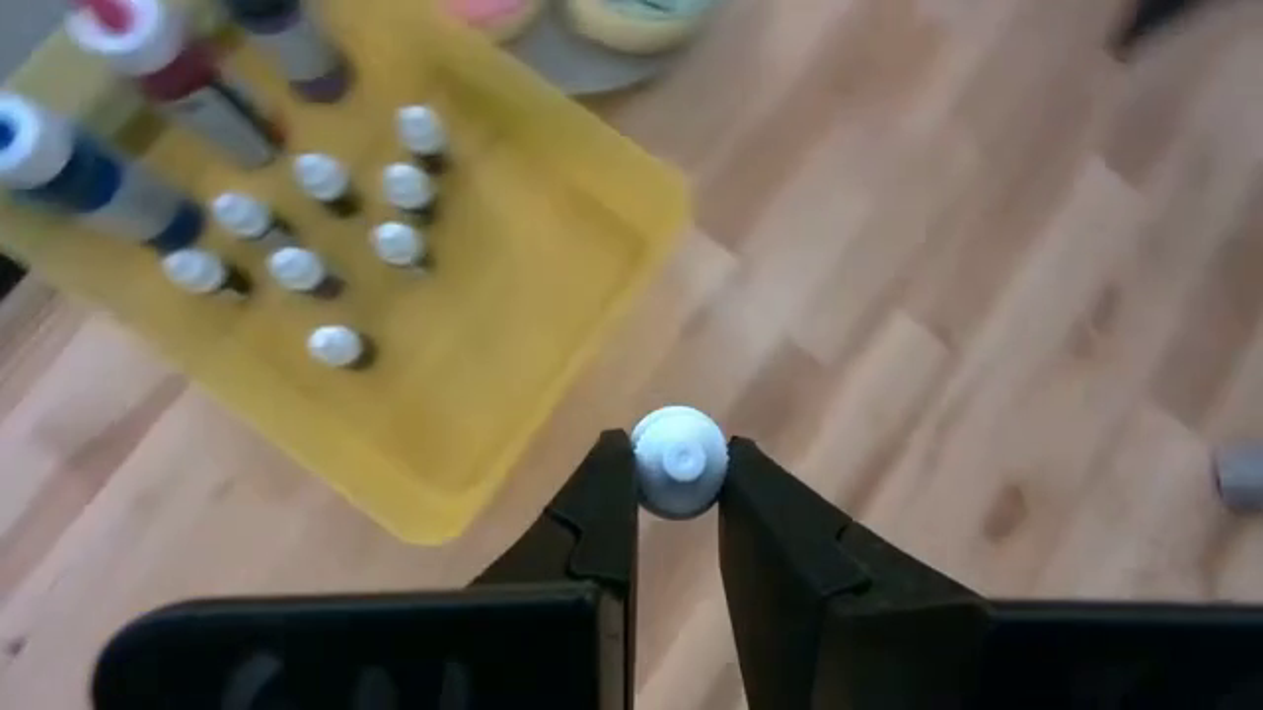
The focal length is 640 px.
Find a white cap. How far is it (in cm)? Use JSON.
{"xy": [36, 135], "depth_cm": 22.4}
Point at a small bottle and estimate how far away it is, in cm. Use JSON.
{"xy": [64, 174], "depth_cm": 23.5}
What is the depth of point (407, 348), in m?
0.32
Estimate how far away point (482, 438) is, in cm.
31.5
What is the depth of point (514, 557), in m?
0.06
